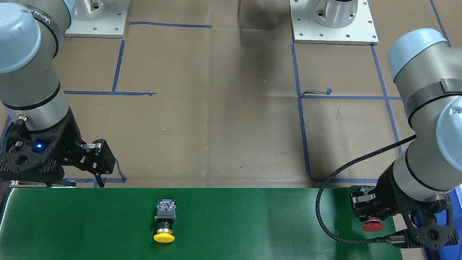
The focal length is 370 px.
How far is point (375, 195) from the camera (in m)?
0.567
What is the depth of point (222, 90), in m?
0.985
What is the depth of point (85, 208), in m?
0.741
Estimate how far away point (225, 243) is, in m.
0.721
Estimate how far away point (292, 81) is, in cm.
100.6
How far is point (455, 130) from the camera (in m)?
0.386
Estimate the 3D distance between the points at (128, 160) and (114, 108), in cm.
15.4
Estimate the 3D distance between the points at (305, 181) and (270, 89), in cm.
27.2
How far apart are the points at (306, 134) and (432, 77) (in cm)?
50.1
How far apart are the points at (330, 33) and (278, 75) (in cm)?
22.1
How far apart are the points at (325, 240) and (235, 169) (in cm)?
26.1
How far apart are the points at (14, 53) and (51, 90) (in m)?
0.073
